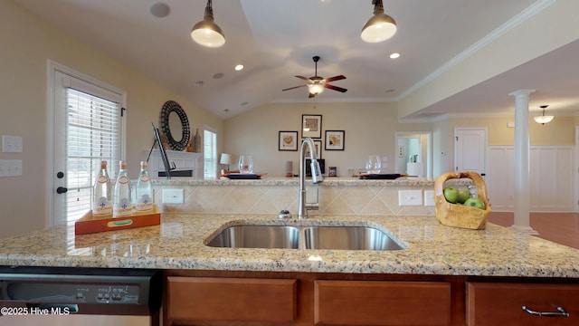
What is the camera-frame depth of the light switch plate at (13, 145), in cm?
178.6
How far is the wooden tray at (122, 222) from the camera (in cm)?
97.9
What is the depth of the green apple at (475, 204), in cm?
101.3
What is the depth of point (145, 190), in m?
1.11
